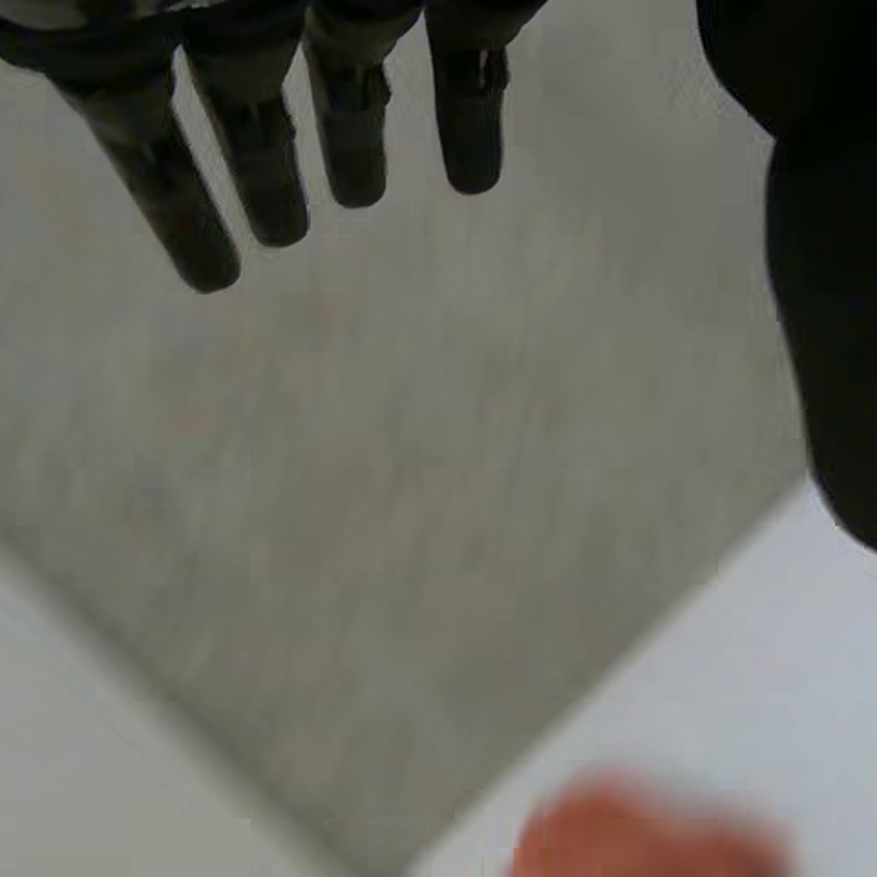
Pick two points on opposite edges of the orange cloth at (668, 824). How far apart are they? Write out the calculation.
Actual size ~ 12.8 cm
Edge pixels: (525, 824), (773, 824)
Apparent size = 773 - 525 = 248 px
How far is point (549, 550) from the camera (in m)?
0.620
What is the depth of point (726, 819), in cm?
38.0
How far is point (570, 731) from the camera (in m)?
0.569
